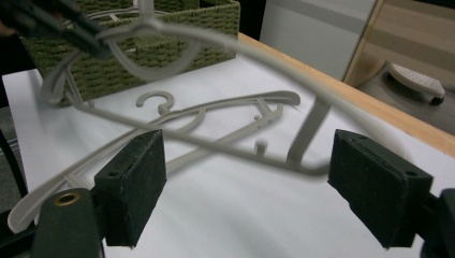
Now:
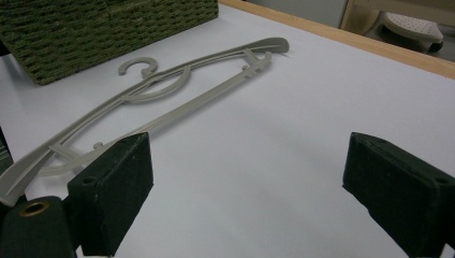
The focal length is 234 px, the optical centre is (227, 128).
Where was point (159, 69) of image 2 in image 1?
[175, 106]
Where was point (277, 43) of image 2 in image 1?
[289, 96]
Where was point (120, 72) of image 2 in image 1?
[138, 103]
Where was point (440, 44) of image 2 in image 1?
[441, 99]
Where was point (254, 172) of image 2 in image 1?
[257, 230]
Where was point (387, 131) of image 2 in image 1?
hidden
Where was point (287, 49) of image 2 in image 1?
[298, 103]
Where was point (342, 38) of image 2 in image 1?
[350, 95]
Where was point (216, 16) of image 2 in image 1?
[233, 57]
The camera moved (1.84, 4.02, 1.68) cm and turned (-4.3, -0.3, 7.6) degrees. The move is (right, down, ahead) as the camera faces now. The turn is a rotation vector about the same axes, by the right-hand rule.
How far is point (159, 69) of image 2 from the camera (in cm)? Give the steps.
Same point in image 1: (175, 106)
Lens distortion: small
Without the rotation = (175, 106) rotated by (4.3, 0.3, -7.6) degrees = (172, 95)
Shift in y = 95 - 69 = 26 px
Pixels from centre = 95 - 128 = -33 px
Depth = (focal length * move down - pixels from centre * move ahead) / shift = (234 * 4.02 - (-33) * 1.68) / 26 = (940.68 - (-55.44)) / 26 = 996.12 / 26 = 38.3 cm
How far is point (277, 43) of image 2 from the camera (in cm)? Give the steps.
Same point in image 1: (289, 96)
Lens distortion: small
Without the rotation = (289, 96) rotated by (4.3, 0.3, -7.6) degrees = (285, 70)
Shift in y = 70 - 43 = 27 px
Pixels from centre = 70 - 128 = -58 px
Depth = (focal length * move down - pixels from centre * move ahead) / shift = (234 * 4.02 - (-58) * 1.68) / 27 = (940.68 - (-97.44)) / 27 = 1038.12 / 27 = 38.4 cm
